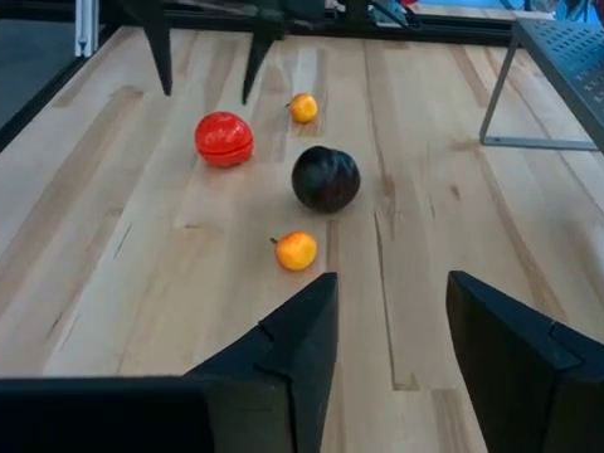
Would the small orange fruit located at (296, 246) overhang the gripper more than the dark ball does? no
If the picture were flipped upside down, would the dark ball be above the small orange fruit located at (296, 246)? no
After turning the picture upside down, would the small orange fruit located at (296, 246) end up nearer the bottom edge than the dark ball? no
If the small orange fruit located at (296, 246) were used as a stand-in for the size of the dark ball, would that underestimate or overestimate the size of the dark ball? underestimate
